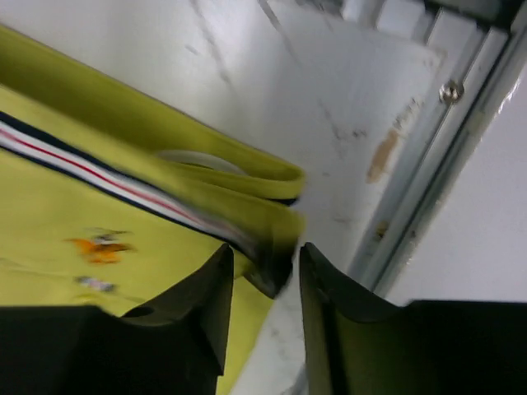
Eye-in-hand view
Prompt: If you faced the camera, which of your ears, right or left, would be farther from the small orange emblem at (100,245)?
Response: left

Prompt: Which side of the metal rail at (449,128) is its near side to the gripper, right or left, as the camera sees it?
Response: left

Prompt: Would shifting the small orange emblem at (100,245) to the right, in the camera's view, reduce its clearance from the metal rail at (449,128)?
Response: yes

